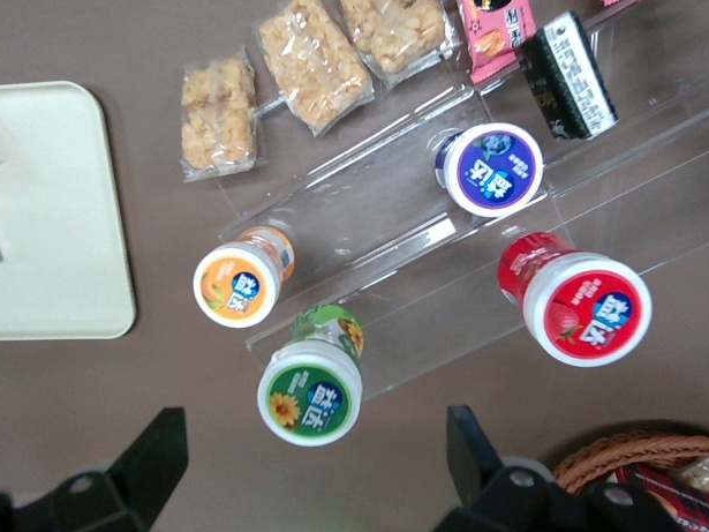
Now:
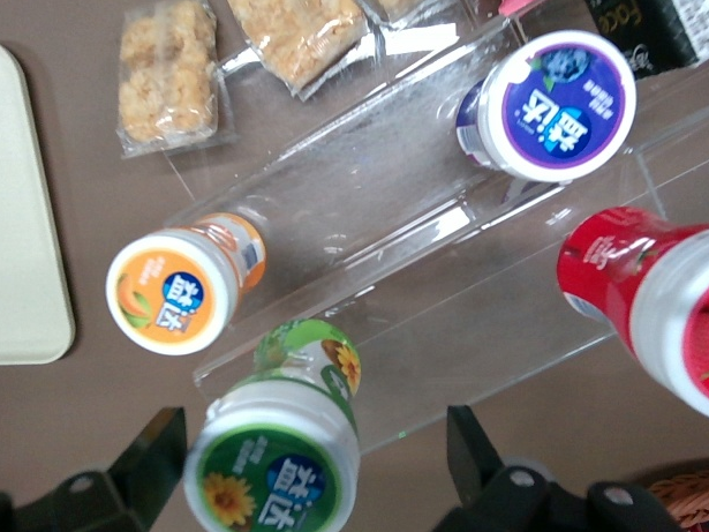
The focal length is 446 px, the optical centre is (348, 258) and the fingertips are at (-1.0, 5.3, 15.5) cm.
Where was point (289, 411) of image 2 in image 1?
[321, 357]
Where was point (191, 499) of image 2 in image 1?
[262, 409]
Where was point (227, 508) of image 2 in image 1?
[283, 414]
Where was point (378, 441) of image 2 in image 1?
[374, 391]
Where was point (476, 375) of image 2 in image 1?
[443, 345]
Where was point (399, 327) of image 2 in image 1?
[390, 311]
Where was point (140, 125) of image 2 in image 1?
[198, 156]
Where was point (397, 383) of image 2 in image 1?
[388, 350]
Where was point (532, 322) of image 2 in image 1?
[482, 309]
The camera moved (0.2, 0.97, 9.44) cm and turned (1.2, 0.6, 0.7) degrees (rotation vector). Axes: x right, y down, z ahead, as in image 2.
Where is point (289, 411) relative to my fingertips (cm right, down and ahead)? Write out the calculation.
In image 1: (321, 357)
Lens distortion: small
With the camera's turn undone = (321, 357) rotated by (-1.2, -0.6, -0.7) degrees = (317, 367)
Disparity in y = 367 − 411 = -44 px
Pixels from centre = 367 − 258 = 109 px
Depth = (focal length × move down − pixels from centre × move ahead) / disparity = (446 × 0.97 − 109 × 9.44) / (-44) = (432.62 − 1028.96) / (-44) = -596.34 / (-44) = 13.6 cm
Right of the camera = (x − centre x) × depth / focal length = (289 − 348) × 13.6 / 446 = -1.8 cm
Down from the camera = (y − centre y) × depth / focal length = (411 − 258) × 13.6 / 446 = 4.7 cm
From the fingertips = (right, down, depth) − fingertips = (-1.8, 4.7, 13.6) − (-1.0, 5.3, 15.5) = (-0.8, -0.6, -1.9) cm
Between the fingers? yes
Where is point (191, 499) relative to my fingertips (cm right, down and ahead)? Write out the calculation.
In image 1: (262, 409)
Lens distortion: small
With the camera's turn undone = (262, 409) rotated by (-1.2, -0.6, -0.7) degrees = (258, 421)
Disparity in y = 421 − 499 = -78 px
Pixels from centre = 421 − 258 = 163 px
Depth = (focal length × move down − pixels from centre × move ahead) / disparity = (446 × 0.97 − 163 × 9.44) / (-78) = (432.62 − 1538.72) / (-78) = -1106.1 / (-78) = 14.2 cm
Right of the camera ≈ -5.1 cm
Down from the camera ≈ 7.8 cm
From the fingertips = (right, down, depth) − fingertips = (-5.1, 7.8, 14.2) − (-1.0, 5.3, 15.5) = (-4.1, 2.5, -1.3) cm
Between the fingers? no
